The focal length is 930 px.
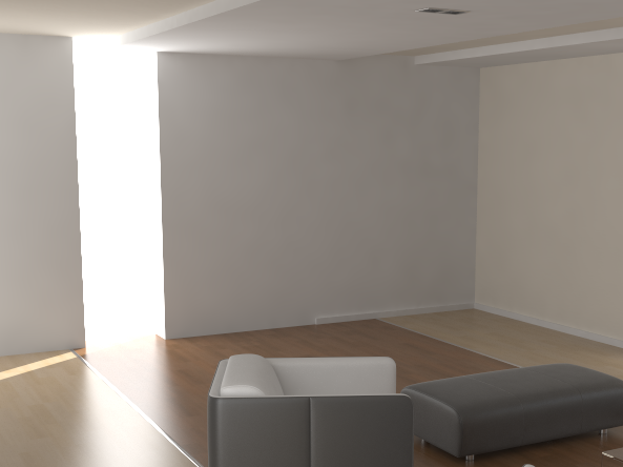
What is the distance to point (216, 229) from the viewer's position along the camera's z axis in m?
8.53

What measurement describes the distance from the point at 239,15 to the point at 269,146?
2.99 meters

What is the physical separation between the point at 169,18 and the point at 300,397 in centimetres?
340

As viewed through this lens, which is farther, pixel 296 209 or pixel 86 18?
pixel 296 209

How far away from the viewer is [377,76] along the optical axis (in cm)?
912

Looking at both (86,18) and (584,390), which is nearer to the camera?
(584,390)

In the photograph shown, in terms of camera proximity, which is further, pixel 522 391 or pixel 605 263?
pixel 605 263

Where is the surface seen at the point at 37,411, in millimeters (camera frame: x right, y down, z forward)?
(-1799, 1174, 6180)

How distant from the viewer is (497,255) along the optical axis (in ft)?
31.1

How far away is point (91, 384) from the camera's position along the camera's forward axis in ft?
22.5

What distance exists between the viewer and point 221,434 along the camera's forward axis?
13.3ft

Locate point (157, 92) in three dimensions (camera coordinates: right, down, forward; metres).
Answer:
(-1.32, -1.21, 8.21)

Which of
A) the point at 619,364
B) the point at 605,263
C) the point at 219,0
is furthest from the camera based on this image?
the point at 605,263

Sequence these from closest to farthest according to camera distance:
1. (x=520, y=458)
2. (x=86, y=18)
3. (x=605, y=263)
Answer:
(x=520, y=458) < (x=86, y=18) < (x=605, y=263)

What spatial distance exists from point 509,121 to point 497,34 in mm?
2752

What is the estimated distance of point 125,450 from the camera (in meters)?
5.37

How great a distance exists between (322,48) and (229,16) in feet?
6.82

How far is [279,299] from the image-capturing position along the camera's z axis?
8864 mm

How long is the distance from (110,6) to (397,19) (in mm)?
1807

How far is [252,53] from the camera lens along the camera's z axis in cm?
821

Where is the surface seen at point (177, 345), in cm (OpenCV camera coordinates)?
(-117, 98, 815)

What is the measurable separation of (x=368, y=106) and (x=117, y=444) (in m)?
4.69

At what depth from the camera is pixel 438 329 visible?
28.7 feet
